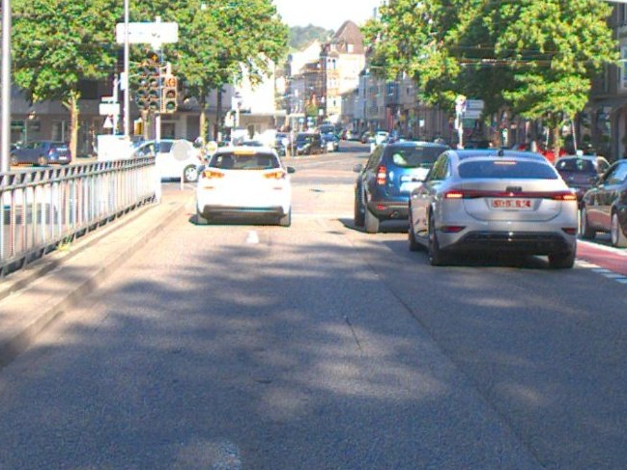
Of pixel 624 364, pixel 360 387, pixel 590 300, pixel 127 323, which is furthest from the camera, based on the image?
pixel 590 300

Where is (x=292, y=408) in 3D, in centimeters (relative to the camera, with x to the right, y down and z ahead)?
(-12, 96, 915)

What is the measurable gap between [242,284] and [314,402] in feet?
25.7

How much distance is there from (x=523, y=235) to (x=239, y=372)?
9701 mm

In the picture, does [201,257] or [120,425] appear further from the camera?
[201,257]

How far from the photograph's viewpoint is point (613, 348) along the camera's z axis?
1227 cm

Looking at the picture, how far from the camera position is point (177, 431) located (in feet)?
27.6

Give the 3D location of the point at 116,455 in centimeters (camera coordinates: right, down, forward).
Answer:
(-97, 103, 774)

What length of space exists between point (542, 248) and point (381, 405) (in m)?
10.9

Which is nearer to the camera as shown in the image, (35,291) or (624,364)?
(624,364)

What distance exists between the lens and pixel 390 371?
10.8m

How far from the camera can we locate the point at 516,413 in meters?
9.30

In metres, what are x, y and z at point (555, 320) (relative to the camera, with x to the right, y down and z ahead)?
(2.18, 0.74, 14.15)

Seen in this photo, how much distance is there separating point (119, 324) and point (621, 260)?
10.3 meters

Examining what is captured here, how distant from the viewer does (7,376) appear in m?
10.2

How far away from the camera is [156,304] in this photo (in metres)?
15.0

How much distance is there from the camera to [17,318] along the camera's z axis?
1230 cm

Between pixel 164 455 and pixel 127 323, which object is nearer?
pixel 164 455

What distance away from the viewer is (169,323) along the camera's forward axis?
43.8ft

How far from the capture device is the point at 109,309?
14446 mm

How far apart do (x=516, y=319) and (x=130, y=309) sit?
354 centimetres

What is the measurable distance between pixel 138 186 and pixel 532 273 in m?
12.9

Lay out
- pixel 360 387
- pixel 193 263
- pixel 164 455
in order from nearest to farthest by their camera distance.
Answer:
1. pixel 164 455
2. pixel 360 387
3. pixel 193 263
